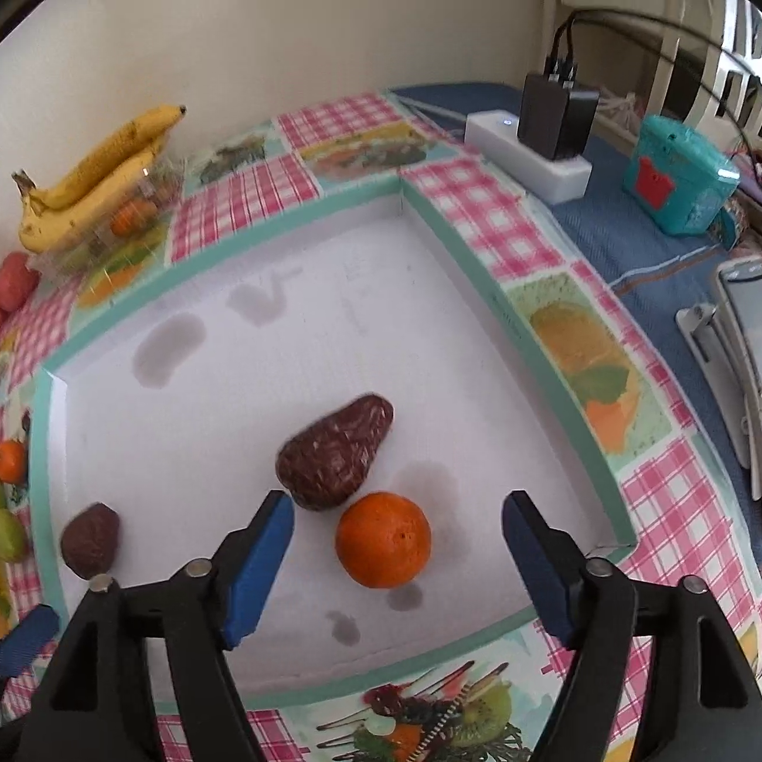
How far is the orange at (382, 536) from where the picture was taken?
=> Estimated at 11.7 centimeters.
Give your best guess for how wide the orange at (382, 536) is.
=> Approximately 3.4 centimeters.
